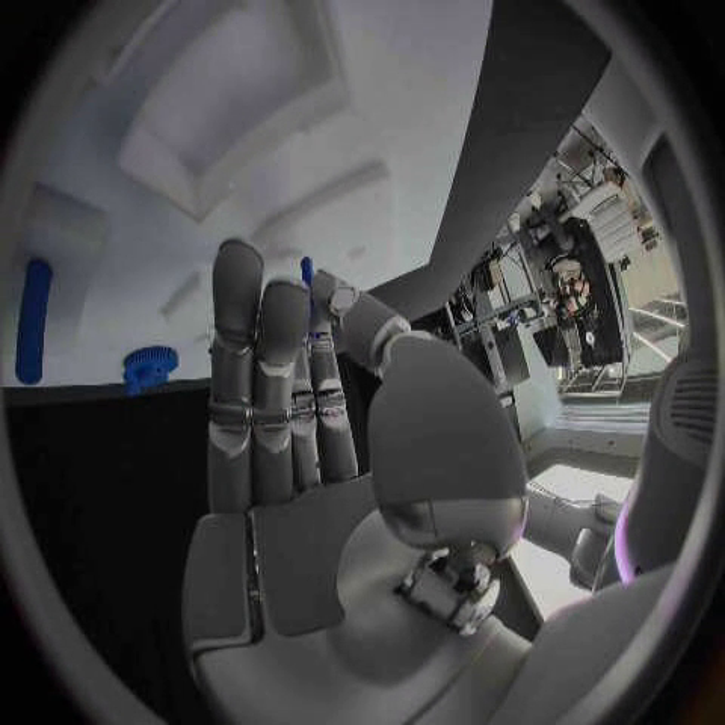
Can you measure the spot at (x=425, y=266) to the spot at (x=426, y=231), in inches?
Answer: about 3.6 inches
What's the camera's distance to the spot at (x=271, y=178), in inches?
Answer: about 3.0 inches
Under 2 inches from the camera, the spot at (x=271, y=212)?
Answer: no
